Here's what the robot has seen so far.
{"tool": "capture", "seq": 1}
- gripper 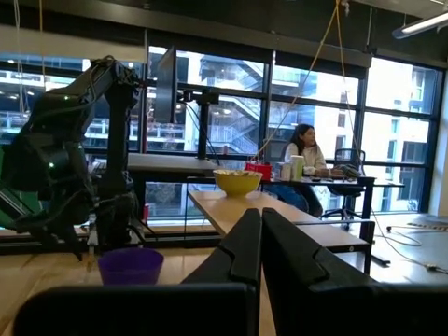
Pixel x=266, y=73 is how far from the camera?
3.45 m
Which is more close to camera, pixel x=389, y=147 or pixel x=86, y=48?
pixel x=86, y=48
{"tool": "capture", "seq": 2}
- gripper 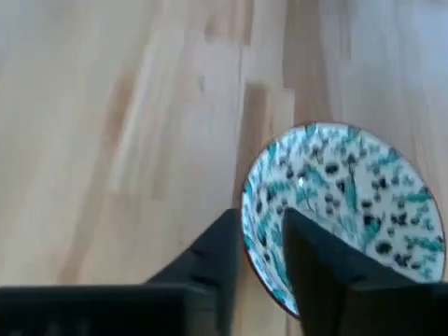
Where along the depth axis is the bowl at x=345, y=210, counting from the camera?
0.21 m
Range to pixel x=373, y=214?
0.20 m
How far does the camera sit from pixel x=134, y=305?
0.04 m
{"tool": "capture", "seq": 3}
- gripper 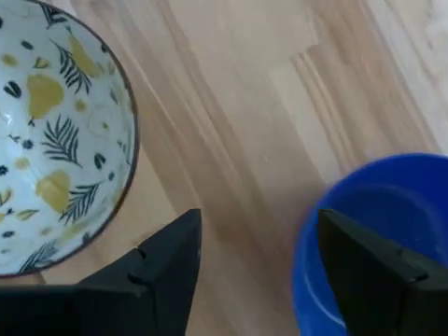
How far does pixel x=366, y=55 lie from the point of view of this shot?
0.19 m
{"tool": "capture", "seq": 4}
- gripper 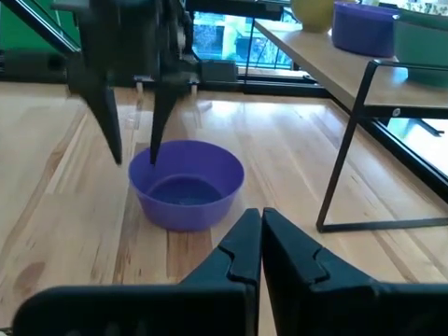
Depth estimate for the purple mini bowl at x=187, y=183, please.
0.37 m
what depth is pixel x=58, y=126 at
0.45 m
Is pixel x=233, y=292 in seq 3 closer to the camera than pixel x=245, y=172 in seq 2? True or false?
true
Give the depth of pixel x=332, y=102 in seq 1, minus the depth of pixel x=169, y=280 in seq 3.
3.62 m
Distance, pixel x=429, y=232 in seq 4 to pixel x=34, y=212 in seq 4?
0.43 m
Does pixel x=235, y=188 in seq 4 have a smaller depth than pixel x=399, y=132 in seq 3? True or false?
false
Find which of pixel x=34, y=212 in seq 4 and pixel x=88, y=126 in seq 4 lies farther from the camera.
pixel x=88, y=126 in seq 4
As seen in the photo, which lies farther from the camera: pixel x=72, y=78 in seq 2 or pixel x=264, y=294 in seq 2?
pixel x=72, y=78 in seq 2
